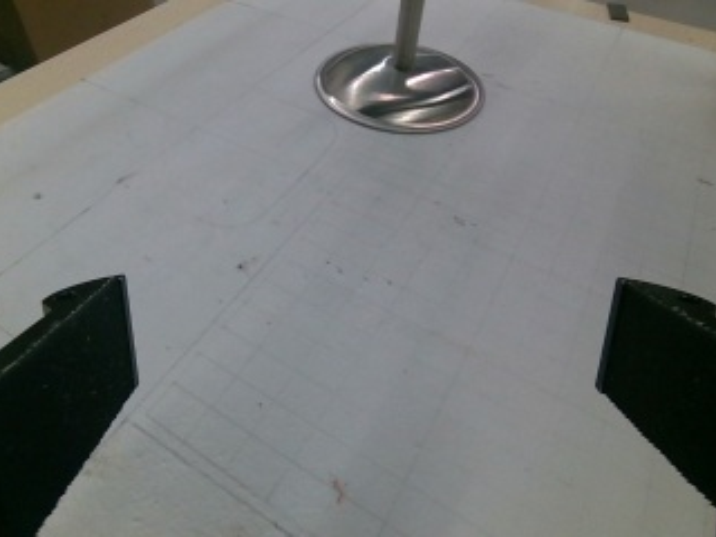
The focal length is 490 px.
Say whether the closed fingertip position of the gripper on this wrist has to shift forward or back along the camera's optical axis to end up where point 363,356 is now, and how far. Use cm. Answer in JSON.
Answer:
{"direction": "forward", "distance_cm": 14.5}

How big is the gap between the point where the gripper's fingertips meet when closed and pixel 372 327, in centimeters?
15.9

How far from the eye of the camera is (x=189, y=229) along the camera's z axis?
30.3cm

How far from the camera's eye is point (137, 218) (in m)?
0.305

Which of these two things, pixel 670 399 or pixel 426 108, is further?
pixel 426 108

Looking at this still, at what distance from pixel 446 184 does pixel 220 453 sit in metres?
0.234

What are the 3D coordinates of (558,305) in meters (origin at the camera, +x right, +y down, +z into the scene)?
(0.116, 0.022, 0.293)

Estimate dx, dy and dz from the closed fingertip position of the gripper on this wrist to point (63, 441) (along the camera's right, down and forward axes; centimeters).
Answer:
(-4.4, 1.8, -4.6)

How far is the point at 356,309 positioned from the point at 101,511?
15.6 cm

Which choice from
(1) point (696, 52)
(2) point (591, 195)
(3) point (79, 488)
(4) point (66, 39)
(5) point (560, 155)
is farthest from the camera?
(4) point (66, 39)

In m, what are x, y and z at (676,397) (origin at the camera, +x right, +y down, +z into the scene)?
(0.041, 0.017, 0.066)

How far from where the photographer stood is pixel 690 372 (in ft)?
0.210

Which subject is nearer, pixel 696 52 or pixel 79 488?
pixel 79 488

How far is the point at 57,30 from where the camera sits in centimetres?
143.3

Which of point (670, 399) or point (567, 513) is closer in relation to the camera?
point (670, 399)

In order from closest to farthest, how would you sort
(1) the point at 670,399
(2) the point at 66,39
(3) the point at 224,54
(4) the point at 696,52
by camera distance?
(1) the point at 670,399
(3) the point at 224,54
(4) the point at 696,52
(2) the point at 66,39

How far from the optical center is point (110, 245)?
0.948 feet

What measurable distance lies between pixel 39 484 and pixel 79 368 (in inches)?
0.69

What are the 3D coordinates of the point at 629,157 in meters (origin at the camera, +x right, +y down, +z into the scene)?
(0.210, -0.086, 0.393)

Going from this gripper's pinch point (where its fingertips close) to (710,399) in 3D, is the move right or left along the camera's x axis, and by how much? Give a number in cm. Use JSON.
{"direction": "right", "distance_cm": 4.2}

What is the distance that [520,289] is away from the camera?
29.8 centimetres

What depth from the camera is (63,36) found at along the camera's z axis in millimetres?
1463

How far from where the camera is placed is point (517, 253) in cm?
31.6

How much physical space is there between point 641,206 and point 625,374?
330 millimetres

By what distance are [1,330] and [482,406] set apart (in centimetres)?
25.6

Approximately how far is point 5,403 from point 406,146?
0.348 meters

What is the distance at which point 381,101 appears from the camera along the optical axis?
0.406 meters
